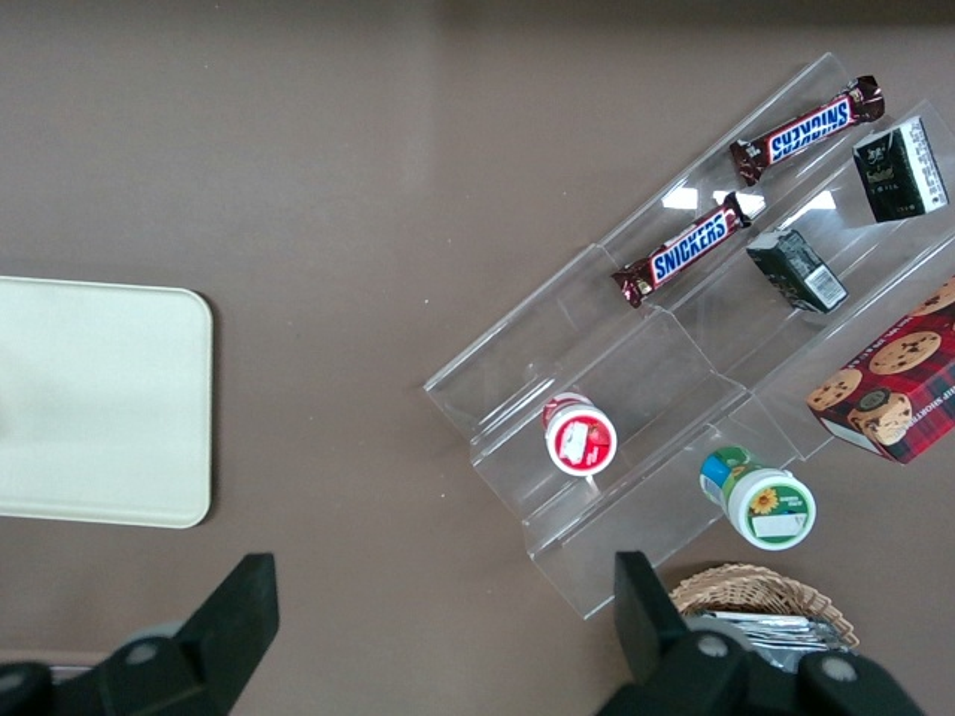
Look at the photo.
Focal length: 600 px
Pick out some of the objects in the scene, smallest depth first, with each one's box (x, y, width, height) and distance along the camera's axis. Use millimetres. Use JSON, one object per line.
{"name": "small black box", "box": [746, 230, 102, 83], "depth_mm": 477}
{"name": "chocolate candy bar", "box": [612, 192, 139, 115], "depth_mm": 511}
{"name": "woven wicker basket", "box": [670, 564, 190, 83], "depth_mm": 593}

